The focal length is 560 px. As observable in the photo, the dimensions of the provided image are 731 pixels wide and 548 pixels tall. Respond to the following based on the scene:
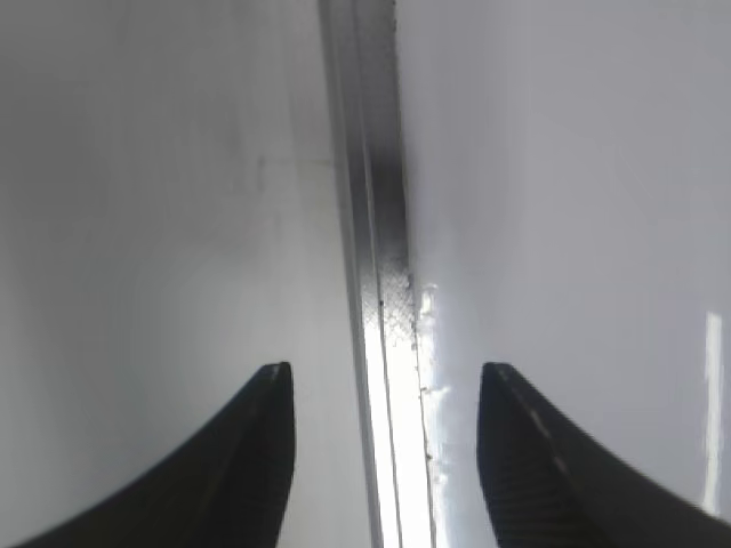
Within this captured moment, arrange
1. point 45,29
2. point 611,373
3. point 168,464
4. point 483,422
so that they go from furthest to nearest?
point 611,373
point 45,29
point 483,422
point 168,464

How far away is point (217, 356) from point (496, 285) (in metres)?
0.088

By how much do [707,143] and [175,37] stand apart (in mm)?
159

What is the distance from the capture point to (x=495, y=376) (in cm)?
11.2

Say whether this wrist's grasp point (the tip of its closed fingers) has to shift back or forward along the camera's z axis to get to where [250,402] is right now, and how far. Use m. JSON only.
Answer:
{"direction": "back", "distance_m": 0.019}

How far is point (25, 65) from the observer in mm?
151

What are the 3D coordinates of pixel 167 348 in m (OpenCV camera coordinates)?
(-0.059, 0.028, 0.169)

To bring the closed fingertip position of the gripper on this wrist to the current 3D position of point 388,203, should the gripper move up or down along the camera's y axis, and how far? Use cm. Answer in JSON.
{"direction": "up", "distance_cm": 5.1}

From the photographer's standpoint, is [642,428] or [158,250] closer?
[158,250]

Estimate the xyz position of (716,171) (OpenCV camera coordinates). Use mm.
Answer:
(109, -26, 176)

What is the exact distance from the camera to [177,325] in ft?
0.552

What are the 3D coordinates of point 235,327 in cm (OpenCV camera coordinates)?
(-3.9, 2.2, 17.0)

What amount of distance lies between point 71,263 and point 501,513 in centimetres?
13.2

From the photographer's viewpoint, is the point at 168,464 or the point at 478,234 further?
the point at 478,234

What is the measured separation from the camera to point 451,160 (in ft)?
0.543

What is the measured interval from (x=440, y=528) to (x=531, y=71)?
148 millimetres

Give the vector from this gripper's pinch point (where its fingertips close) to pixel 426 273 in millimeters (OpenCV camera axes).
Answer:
(16, -30, 51)

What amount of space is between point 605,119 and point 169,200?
0.427 feet

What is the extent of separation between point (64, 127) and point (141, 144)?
20 millimetres

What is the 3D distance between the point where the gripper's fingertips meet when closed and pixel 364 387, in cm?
6.0

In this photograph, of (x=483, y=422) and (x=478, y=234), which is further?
(x=478, y=234)

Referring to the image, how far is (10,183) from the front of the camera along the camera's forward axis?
156mm

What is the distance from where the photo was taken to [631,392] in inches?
7.37

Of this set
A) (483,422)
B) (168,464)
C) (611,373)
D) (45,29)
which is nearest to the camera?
(168,464)

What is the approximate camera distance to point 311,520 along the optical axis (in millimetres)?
186

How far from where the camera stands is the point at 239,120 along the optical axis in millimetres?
159

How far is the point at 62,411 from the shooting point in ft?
0.558
